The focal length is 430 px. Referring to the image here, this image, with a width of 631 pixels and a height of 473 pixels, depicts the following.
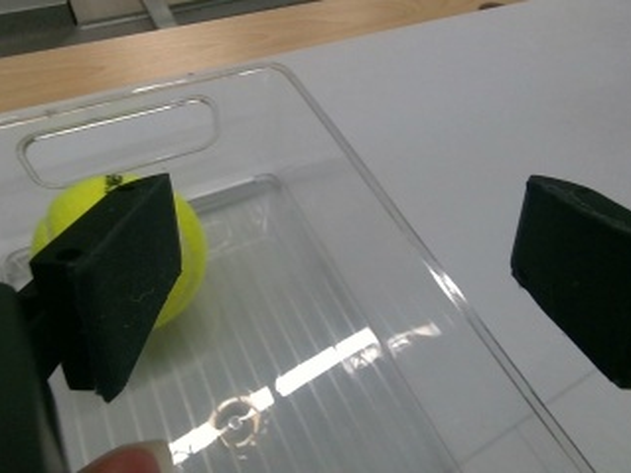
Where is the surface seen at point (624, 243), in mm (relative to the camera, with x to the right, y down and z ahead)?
(53, 1, 72)

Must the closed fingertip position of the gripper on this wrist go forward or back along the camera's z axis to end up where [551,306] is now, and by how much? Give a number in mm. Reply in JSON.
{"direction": "back", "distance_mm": 19}

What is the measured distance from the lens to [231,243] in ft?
0.756

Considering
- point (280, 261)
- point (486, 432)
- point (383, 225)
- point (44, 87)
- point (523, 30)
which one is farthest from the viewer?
point (523, 30)

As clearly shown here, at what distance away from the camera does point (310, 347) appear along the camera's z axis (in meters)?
0.201

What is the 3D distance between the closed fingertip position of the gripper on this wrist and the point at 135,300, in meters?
0.051

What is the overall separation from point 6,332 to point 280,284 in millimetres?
161

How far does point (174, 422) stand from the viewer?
175mm

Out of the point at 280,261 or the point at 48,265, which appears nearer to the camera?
the point at 48,265

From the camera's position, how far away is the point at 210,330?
200 mm

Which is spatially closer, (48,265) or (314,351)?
(48,265)

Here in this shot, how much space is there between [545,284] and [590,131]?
29.4cm

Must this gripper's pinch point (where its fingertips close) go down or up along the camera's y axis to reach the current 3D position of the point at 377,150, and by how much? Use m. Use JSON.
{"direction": "up", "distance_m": 0.052}

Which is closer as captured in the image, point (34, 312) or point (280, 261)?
point (34, 312)

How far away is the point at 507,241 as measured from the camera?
9.87 inches

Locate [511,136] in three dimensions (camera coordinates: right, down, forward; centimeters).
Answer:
(14.1, -7.2, 30.5)

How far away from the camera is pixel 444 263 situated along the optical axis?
0.777ft

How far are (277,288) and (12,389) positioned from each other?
0.166 m

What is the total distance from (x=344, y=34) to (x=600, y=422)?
363 millimetres

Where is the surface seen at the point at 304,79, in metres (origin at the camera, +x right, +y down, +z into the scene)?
(-0.008, -0.117, 0.320)

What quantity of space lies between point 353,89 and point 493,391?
0.740 ft

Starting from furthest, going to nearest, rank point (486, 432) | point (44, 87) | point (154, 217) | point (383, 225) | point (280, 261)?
point (44, 87) → point (383, 225) → point (280, 261) → point (486, 432) → point (154, 217)

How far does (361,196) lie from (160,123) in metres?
0.139

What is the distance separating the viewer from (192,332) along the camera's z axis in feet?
0.654

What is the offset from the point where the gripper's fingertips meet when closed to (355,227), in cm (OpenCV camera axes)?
(1.7, -0.1, 13.7)

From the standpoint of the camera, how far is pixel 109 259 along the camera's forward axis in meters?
0.073

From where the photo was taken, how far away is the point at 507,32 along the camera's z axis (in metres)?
0.389
